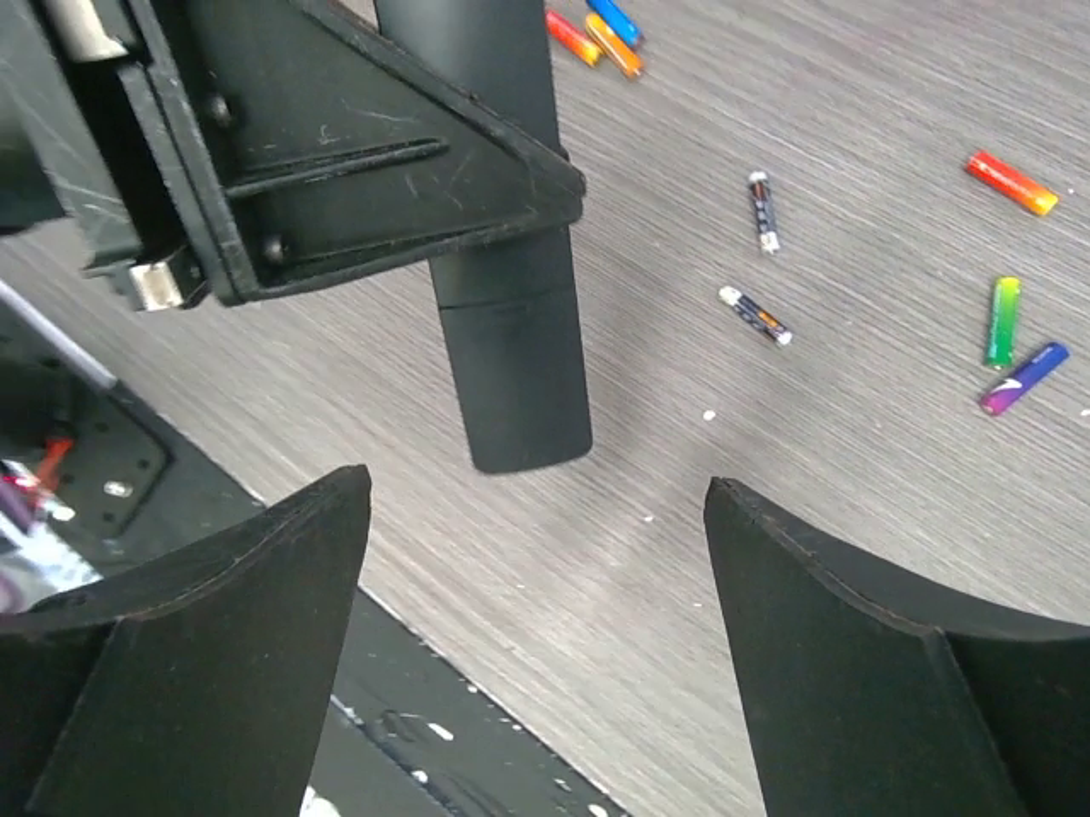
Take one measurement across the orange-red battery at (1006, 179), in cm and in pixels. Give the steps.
Real size: about 4.3 cm
Edge pixels: (970, 157), (1051, 208)
Size in the image = sqrt((1051 - 970)^2 + (208 - 157)^2) = 96 px
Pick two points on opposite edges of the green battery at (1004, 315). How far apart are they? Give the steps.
Real size: about 4.4 cm
Edge pixels: (998, 367), (1009, 276)
Size in the image = sqrt((1009 - 998)^2 + (367 - 276)^2) = 92 px
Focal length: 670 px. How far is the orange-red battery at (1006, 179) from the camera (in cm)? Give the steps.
Depth = focal length * real size / size in the image = 670 * 4.3 / 96 = 30.0 cm
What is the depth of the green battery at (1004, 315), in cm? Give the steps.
Depth = focal length * real size / size in the image = 670 * 4.4 / 92 = 32.0 cm
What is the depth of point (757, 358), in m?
0.34
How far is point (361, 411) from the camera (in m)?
0.39
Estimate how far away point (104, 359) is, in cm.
42.5
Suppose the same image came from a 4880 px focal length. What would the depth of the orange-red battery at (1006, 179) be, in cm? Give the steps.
Depth = focal length * real size / size in the image = 4880 * 4.3 / 96 = 218.6 cm
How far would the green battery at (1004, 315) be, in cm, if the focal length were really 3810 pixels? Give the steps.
Depth = focal length * real size / size in the image = 3810 * 4.4 / 92 = 182.2 cm
